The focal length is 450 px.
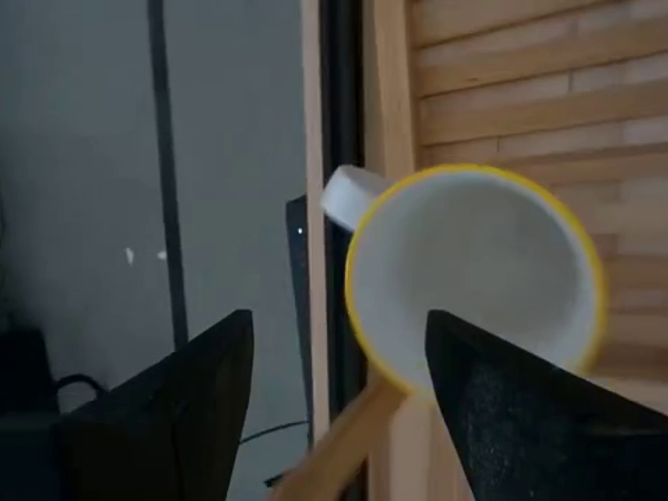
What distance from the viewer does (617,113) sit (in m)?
0.218

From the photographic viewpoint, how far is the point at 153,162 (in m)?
1.388

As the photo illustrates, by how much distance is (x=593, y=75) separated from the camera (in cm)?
22.0

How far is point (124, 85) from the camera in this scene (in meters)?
1.407

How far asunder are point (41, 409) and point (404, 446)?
1.810 metres

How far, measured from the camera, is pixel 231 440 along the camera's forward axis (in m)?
0.082

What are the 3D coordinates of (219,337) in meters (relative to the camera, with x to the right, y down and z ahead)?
(-0.022, 0.017, 0.086)

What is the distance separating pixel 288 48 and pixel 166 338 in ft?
3.190

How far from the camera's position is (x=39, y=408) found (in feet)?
5.284

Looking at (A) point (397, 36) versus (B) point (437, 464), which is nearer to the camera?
(A) point (397, 36)

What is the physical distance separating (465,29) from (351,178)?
0.394ft

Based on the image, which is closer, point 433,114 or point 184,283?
point 433,114

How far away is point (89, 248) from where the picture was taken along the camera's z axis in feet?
5.161

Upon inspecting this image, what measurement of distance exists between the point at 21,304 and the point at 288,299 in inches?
52.30

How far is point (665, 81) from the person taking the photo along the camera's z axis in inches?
8.20

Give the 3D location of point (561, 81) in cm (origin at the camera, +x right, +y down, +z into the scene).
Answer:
(11.0, -8.2, 22.5)

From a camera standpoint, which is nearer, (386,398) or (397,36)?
(386,398)

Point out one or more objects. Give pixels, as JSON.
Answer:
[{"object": "yellow-rimmed mug", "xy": [473, 270]}]
